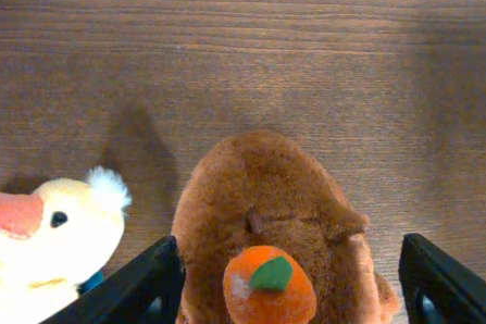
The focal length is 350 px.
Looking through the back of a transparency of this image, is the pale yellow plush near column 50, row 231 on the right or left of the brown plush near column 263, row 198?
Right.
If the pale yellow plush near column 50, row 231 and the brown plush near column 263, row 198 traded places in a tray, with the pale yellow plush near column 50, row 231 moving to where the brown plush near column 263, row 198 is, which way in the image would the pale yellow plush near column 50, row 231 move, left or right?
Right.
